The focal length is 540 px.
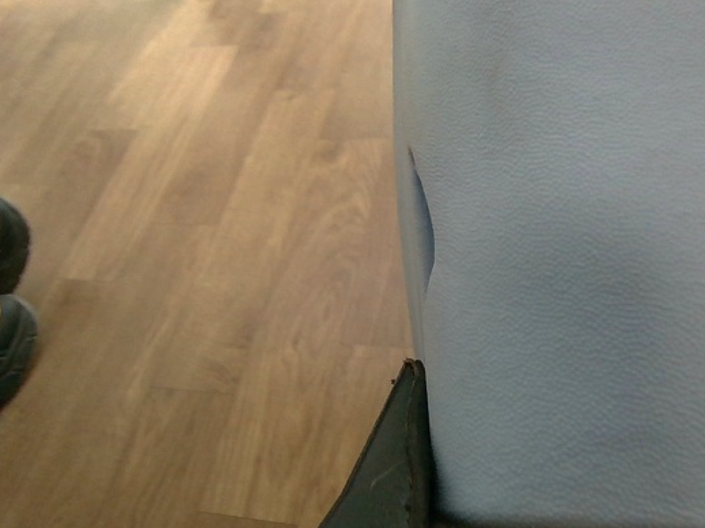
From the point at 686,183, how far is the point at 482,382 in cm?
3.3

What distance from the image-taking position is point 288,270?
2.224 feet

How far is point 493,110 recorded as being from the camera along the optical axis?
0.07 m

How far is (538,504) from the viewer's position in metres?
0.06

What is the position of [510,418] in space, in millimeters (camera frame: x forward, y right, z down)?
(63, 19, 18)

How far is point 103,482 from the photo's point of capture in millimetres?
588

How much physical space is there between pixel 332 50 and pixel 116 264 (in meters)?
0.48

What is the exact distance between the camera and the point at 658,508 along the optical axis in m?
0.06

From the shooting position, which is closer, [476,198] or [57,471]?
[476,198]

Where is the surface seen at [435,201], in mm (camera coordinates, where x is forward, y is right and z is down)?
(72, 11, -8)

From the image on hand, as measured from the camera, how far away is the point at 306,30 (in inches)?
37.82

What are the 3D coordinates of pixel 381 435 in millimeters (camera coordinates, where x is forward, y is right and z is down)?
(75, 4, 24)

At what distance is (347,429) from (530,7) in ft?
1.72

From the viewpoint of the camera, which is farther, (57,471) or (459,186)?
(57,471)

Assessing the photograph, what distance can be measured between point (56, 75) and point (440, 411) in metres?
1.20

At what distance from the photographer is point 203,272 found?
0.71 metres

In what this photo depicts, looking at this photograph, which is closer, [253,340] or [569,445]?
[569,445]

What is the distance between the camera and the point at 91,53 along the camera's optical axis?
107.1cm

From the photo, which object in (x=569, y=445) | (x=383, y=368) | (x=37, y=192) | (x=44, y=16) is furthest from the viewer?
(x=44, y=16)

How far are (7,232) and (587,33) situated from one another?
76.0 cm

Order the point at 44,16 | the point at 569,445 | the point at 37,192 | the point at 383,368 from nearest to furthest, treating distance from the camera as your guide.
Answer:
the point at 569,445
the point at 383,368
the point at 37,192
the point at 44,16

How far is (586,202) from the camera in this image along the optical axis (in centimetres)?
6.3

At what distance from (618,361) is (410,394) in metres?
0.03
